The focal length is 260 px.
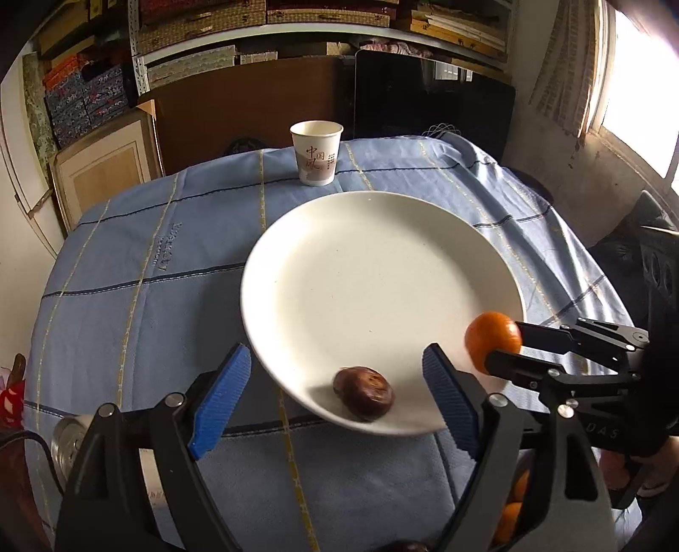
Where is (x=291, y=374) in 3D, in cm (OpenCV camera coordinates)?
(-3.0, 6.3, 16.5)

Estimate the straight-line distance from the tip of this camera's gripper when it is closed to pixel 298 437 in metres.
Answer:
0.088

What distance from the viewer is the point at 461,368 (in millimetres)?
193

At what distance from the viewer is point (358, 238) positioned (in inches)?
11.10

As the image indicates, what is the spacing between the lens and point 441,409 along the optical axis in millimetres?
85

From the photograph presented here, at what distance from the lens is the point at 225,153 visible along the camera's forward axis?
0.971m

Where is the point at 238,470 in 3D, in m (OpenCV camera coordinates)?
(-0.070, 0.137, 0.141)

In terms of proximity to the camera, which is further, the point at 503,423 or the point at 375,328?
the point at 375,328

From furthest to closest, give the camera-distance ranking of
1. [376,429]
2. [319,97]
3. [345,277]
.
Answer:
[319,97] → [345,277] → [376,429]

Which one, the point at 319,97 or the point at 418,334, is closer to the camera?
the point at 418,334

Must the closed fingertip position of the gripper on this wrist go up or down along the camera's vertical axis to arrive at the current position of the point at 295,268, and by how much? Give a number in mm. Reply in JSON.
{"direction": "up", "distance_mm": 45}

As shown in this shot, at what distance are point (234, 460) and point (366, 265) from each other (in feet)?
0.704

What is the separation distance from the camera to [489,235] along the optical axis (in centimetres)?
31.1

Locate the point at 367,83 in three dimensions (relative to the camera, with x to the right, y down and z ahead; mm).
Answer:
(132, -817, 852)

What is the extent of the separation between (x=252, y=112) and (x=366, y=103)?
482 mm

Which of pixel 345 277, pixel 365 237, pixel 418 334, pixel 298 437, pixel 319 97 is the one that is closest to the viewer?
pixel 298 437

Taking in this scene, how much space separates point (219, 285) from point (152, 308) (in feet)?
0.262

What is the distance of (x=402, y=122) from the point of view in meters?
1.009

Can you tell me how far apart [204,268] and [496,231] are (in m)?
0.382

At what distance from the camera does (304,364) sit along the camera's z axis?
18.4cm

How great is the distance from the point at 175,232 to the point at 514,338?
379 millimetres

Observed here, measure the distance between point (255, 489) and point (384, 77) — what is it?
1.251 metres

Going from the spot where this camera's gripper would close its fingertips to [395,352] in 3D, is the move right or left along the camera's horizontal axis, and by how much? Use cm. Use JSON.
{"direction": "right", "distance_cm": 4.9}

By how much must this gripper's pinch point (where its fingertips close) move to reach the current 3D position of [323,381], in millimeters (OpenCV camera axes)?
(-9, 37, 44)

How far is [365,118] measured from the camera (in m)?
0.971

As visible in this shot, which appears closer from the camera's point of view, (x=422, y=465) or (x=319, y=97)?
(x=422, y=465)

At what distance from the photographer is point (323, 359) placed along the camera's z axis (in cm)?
19.4
